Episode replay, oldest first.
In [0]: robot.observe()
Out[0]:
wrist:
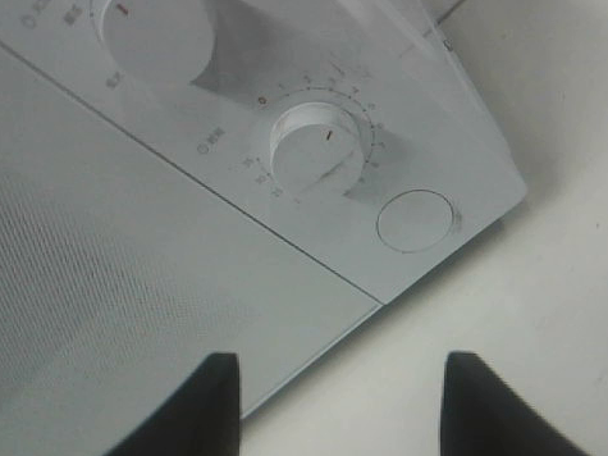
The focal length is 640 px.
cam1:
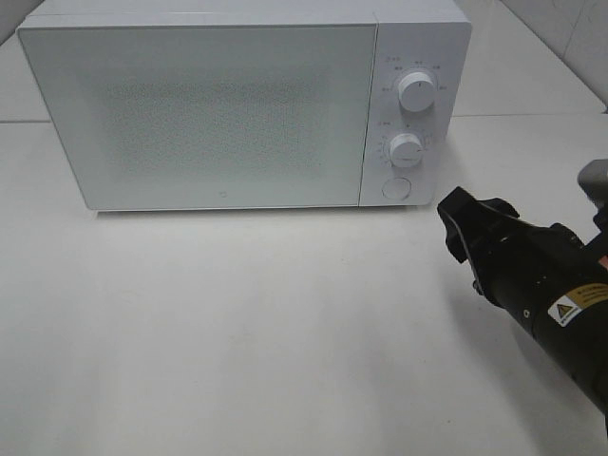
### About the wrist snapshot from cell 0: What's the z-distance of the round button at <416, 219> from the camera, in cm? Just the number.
28.6

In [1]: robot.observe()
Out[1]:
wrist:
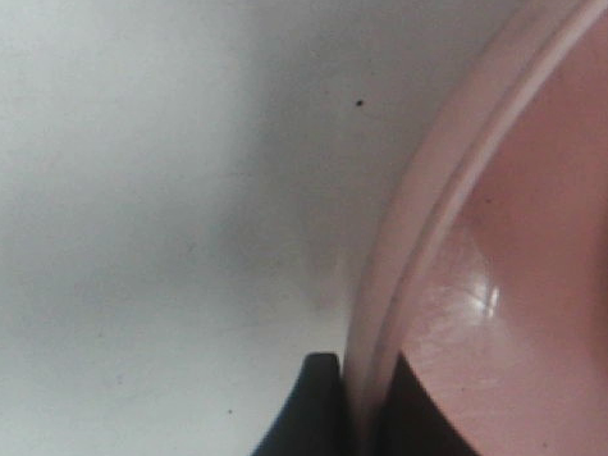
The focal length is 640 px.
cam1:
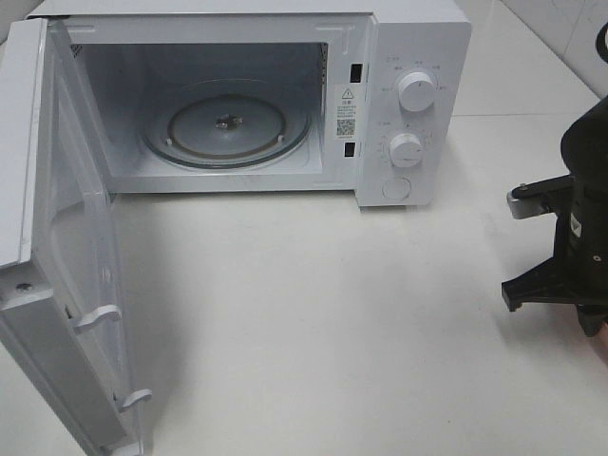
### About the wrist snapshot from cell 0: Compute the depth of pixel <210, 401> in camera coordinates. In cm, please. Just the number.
10.5

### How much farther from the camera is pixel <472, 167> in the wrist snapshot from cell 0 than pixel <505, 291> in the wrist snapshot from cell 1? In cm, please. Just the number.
14.1

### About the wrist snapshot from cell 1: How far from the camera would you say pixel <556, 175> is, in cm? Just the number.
12.4

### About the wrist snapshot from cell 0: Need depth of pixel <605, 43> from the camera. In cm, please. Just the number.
32.4

